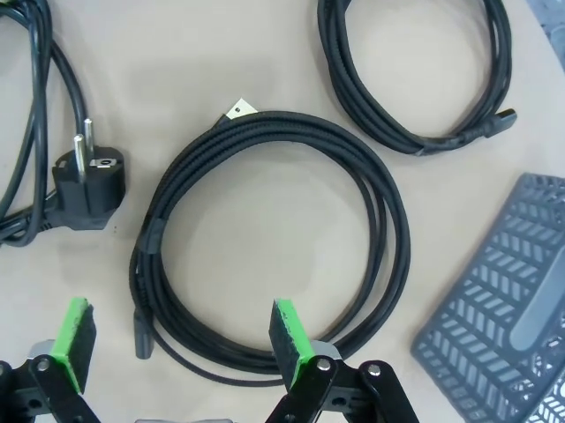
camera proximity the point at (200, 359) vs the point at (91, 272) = The point at (91, 272).
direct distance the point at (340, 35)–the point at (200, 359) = 0.220m.
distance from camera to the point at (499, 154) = 0.210m.
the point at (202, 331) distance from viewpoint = 0.188m.
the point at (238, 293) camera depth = 0.192m.
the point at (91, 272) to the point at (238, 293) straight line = 0.093m.
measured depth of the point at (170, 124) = 0.159m.
